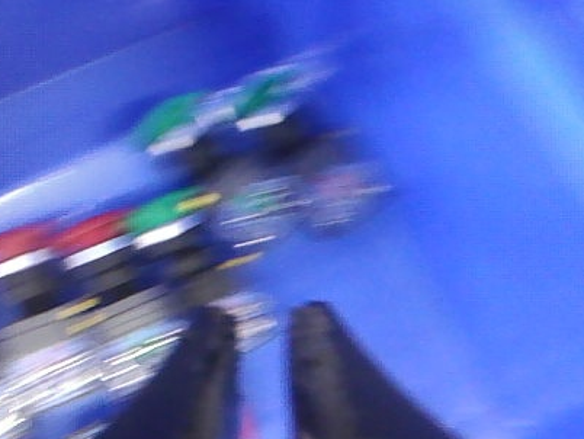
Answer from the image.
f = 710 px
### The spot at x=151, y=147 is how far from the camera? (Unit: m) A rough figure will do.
0.32 m

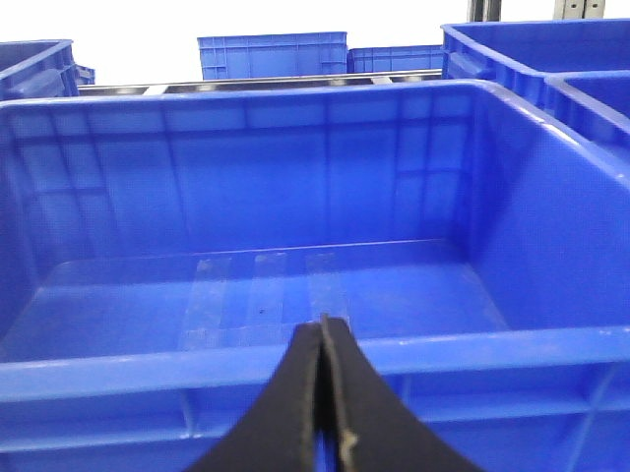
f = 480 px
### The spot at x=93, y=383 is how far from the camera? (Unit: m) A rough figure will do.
0.14 m

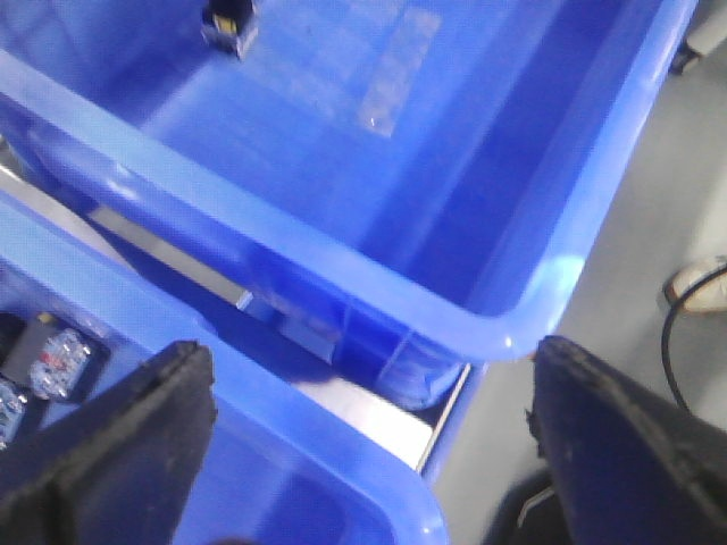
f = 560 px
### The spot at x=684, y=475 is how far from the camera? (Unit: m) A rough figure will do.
0.07 m

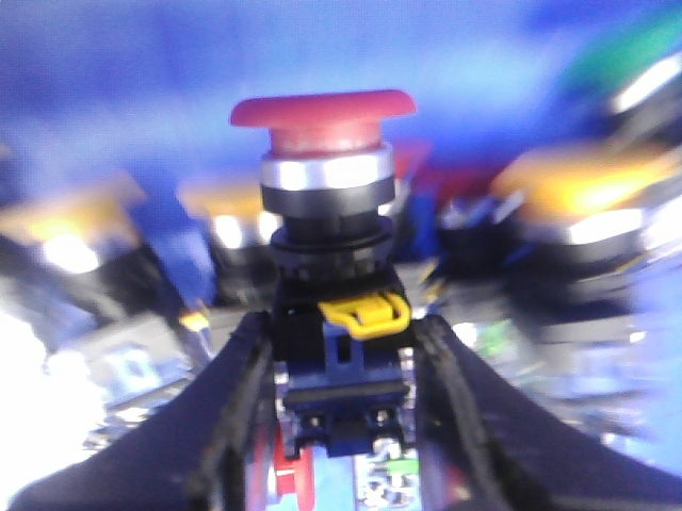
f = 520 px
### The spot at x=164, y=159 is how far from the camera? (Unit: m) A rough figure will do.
0.17 m

